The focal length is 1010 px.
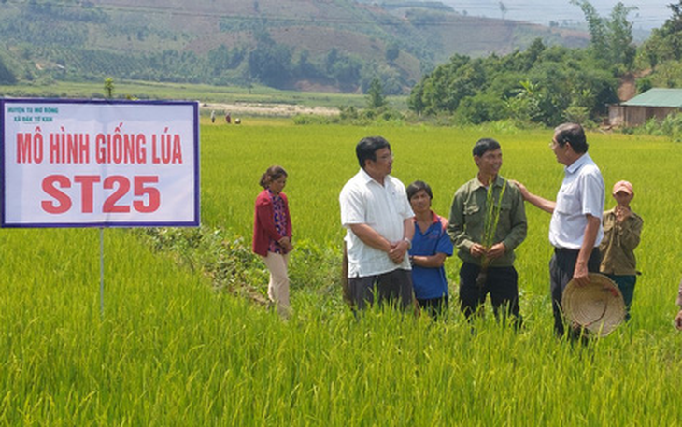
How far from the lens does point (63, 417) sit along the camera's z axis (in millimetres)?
3578

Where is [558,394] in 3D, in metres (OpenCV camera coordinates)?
(0.83, 0.69, 3.88)

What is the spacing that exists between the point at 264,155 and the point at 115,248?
19.5 meters

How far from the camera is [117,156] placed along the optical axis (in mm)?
5602

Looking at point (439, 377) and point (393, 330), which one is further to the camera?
point (393, 330)

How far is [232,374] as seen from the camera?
405 cm

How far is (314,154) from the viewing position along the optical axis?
96.1 ft

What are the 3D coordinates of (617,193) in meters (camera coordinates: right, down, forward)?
(1.73, -0.12, 6.36)

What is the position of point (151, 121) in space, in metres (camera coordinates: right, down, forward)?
(-1.05, -0.51, 5.62)

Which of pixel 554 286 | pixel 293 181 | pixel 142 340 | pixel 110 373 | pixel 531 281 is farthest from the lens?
pixel 293 181

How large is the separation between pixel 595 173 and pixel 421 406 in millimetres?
2309

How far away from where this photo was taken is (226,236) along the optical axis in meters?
11.1

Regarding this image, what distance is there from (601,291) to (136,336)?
96.3 inches

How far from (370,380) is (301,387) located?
1.07 feet

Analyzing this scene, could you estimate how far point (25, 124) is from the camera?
553 centimetres

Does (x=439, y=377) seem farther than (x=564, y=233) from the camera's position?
No

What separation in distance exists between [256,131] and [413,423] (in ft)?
143

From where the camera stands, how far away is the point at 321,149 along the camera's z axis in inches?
1277

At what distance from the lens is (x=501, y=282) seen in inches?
239

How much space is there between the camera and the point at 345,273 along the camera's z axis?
5891 millimetres

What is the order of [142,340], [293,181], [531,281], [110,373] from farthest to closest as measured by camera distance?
[293,181]
[531,281]
[142,340]
[110,373]

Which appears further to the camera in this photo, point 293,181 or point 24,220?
point 293,181

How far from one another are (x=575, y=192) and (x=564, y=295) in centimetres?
58
